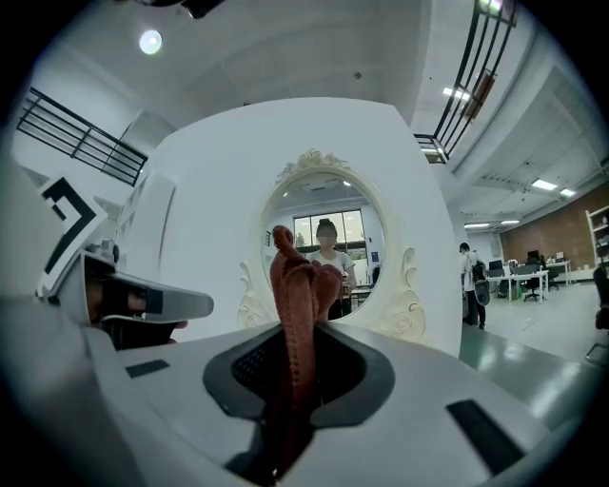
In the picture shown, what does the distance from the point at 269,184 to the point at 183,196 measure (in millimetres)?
762

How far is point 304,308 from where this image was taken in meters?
0.09

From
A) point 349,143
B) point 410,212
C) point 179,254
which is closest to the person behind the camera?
point 410,212

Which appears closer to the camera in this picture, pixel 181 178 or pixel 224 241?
pixel 224 241

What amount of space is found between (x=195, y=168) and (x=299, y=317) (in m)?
1.27

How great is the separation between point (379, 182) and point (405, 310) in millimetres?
441

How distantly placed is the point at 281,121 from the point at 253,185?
19.01 inches

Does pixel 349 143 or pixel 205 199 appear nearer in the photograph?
pixel 349 143

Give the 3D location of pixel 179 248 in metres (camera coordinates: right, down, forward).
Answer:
(-0.763, 0.010, 0.712)

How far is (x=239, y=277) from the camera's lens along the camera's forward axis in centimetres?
54.6

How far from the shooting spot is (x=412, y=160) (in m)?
0.46

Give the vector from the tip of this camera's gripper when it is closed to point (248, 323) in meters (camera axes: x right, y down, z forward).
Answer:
(-0.197, 0.229, 0.364)

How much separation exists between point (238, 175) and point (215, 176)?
0.676ft

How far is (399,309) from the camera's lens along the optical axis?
0.36m

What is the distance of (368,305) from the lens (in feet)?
1.31

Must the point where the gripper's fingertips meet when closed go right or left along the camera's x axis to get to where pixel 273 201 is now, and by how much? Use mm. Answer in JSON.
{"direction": "left", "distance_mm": 121}

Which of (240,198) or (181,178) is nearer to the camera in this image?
(240,198)

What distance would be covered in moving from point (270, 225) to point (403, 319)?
0.58 metres

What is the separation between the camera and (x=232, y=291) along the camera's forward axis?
1.786 feet

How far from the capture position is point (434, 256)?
370 millimetres

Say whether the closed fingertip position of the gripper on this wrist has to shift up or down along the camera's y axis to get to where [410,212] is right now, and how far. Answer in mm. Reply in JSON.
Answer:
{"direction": "up", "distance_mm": 171}

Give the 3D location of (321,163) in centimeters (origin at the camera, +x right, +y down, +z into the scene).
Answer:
(6.5, -32.8, 51.2)

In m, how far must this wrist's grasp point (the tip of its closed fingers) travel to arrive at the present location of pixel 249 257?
0.46

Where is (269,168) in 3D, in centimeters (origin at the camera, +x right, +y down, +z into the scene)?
(-16.1, -36.4, 60.8)

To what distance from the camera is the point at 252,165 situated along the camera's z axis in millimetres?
651

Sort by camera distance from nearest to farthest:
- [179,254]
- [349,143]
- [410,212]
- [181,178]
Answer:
1. [410,212]
2. [349,143]
3. [179,254]
4. [181,178]

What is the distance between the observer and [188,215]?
0.74m
